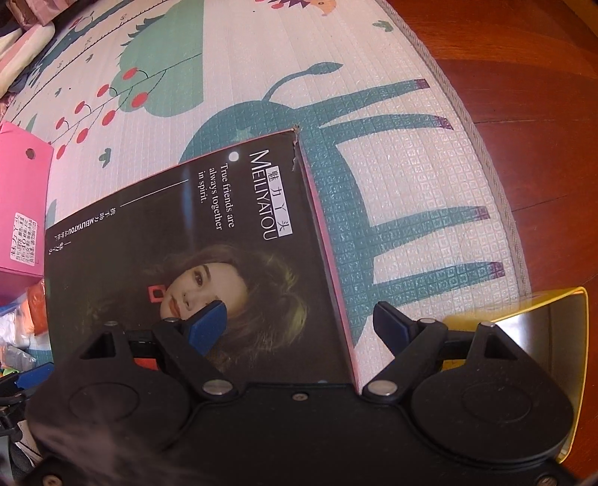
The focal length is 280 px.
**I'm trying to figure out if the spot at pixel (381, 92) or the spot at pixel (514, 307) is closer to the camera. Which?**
The spot at pixel (514, 307)

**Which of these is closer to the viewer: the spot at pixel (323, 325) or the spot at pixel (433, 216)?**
The spot at pixel (323, 325)

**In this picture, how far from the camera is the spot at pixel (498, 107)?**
21 centimetres

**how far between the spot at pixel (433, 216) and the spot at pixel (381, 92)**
12 centimetres

